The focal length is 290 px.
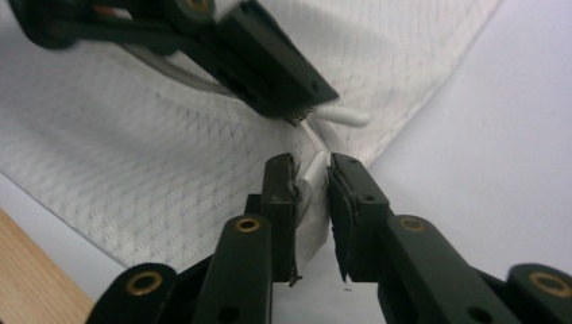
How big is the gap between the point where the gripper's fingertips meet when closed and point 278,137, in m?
0.02

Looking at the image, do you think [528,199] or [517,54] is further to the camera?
[517,54]

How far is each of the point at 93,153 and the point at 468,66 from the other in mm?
196

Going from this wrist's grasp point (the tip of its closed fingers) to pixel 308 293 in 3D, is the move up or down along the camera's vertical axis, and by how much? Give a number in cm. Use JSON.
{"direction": "down", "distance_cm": 4.6}

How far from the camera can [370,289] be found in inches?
4.64

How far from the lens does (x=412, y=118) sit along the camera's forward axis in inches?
5.77

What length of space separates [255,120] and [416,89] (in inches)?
3.41

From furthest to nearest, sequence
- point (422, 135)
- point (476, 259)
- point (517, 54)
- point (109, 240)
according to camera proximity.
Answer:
point (517, 54) → point (422, 135) → point (476, 259) → point (109, 240)

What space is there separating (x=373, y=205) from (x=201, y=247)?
64 mm

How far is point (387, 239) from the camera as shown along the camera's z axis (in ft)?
0.21

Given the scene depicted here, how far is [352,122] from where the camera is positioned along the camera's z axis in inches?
4.97

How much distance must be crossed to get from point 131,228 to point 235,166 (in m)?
0.04

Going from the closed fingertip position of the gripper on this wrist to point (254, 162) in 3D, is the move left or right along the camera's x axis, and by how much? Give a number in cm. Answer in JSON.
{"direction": "left", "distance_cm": 2.1}

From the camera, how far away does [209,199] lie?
111mm

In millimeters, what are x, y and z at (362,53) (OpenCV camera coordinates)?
(42, -59, 160)

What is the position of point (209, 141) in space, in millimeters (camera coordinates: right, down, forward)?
(-32, -9, 124)

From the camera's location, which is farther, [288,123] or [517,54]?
[517,54]

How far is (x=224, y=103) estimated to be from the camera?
0.420 feet

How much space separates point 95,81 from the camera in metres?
0.14

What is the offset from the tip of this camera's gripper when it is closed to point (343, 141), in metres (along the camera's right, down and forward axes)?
(0.016, -0.015, 0.013)

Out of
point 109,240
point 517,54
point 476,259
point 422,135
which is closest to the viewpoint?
point 109,240

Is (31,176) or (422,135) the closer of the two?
(31,176)

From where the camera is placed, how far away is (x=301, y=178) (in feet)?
0.28

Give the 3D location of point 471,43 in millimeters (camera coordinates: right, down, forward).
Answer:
(110, -70, 172)

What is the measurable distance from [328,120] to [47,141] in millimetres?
119

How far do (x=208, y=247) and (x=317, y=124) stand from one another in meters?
0.07

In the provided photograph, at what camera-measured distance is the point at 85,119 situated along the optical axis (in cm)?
12.9
